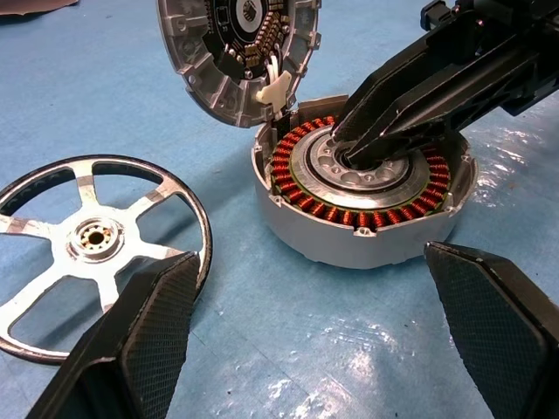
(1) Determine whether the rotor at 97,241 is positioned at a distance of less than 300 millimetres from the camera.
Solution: yep
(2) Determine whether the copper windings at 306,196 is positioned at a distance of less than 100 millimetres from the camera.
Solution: nope
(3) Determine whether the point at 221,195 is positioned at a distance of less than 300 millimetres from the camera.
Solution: yep
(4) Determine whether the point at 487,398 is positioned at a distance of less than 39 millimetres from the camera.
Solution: nope
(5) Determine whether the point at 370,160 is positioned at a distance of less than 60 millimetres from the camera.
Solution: nope
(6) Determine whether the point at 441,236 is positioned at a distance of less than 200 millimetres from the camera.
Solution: yep
